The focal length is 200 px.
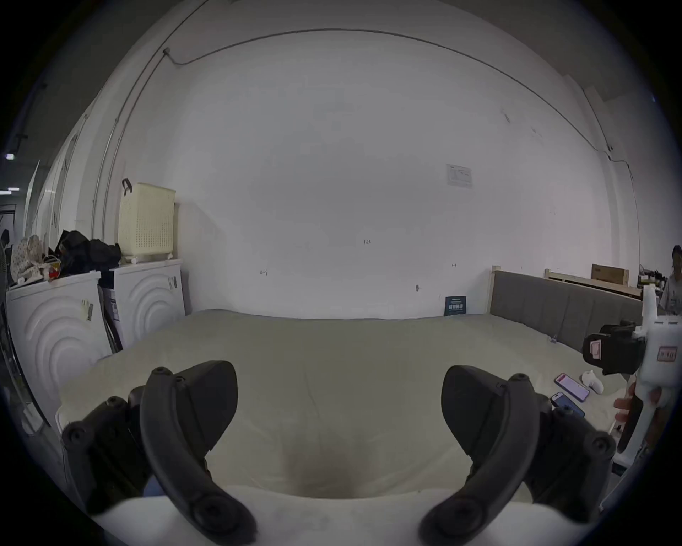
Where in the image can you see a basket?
(146, 221)

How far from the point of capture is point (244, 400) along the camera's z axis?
43.1 centimetres

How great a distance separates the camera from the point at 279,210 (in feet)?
3.826

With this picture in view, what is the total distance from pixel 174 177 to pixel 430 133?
6.429 ft

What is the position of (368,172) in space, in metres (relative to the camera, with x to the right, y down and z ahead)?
(0.167, -0.636, 1.154)

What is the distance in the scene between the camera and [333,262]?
121.1cm

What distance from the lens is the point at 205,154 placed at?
43.07 inches

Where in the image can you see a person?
[676,276]

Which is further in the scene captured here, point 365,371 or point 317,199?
point 317,199

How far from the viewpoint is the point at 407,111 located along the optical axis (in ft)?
3.619

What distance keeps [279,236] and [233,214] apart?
0.358 meters

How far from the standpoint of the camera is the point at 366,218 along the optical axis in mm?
1188

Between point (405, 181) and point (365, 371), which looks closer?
point (365, 371)

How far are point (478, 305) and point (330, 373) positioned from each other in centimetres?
124.1

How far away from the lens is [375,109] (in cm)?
109.7

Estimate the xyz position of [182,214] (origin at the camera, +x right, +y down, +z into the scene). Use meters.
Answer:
(-1.172, -0.441, 1.145)

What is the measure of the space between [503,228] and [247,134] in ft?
6.593

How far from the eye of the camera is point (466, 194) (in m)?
1.183
